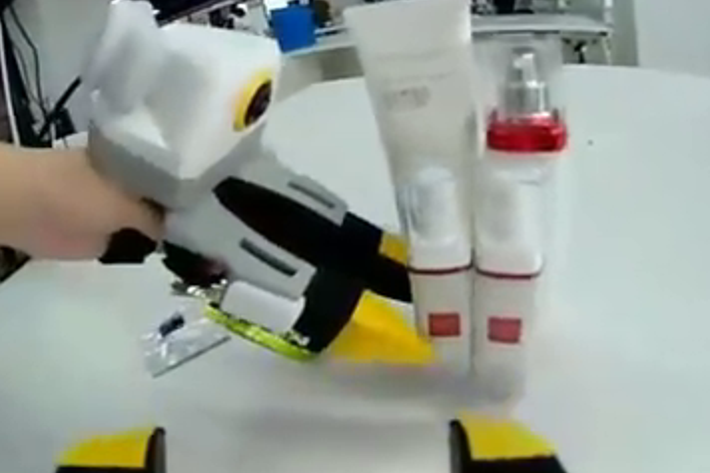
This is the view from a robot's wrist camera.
The physical width of the small white bottle at (433, 202) comes out to 0.025m.
The small white bottle at (433, 202) appears at a camera distance of 0.155m.
